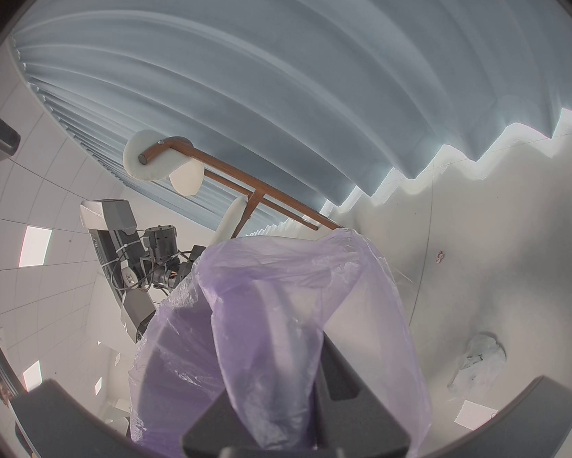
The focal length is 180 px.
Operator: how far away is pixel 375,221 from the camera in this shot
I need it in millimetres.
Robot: Approx. 593 millimetres
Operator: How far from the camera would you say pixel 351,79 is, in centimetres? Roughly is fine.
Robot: Approx. 33 centimetres
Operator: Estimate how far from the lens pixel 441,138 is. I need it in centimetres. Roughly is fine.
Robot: Approx. 38 centimetres
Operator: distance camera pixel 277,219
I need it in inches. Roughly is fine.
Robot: Approx. 58 inches
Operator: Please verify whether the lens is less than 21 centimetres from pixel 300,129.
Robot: No
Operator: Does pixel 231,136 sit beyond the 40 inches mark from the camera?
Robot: No
